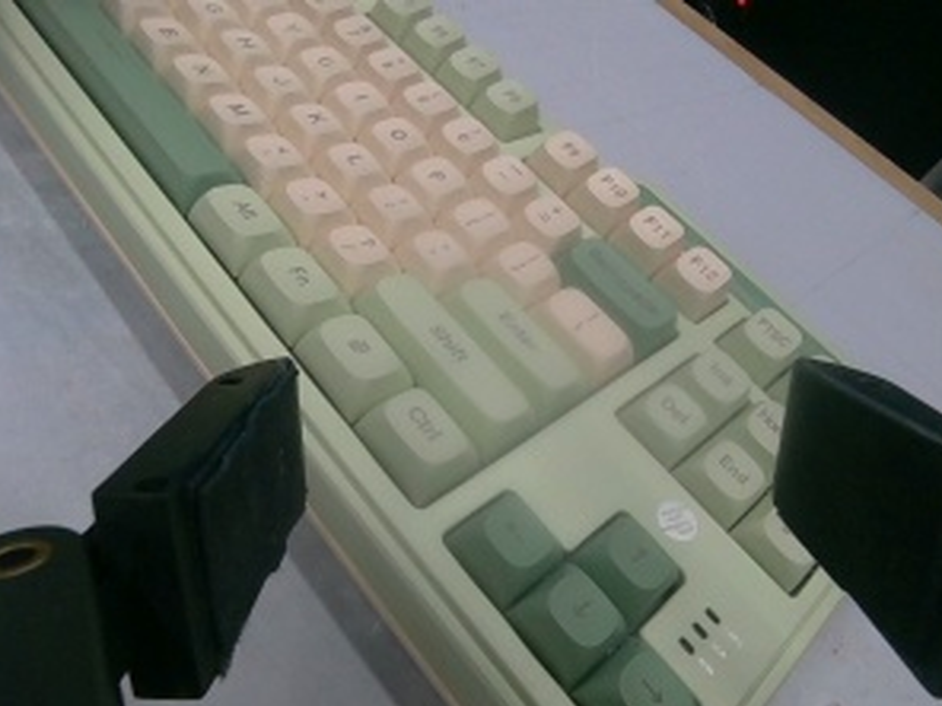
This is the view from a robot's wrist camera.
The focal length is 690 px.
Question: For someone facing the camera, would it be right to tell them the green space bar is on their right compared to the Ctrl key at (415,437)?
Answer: Yes

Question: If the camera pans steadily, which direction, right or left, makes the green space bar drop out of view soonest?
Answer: Right

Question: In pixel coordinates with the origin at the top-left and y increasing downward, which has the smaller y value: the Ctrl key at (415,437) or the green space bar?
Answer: The green space bar

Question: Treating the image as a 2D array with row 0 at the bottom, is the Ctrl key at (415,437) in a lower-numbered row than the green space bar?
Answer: Yes

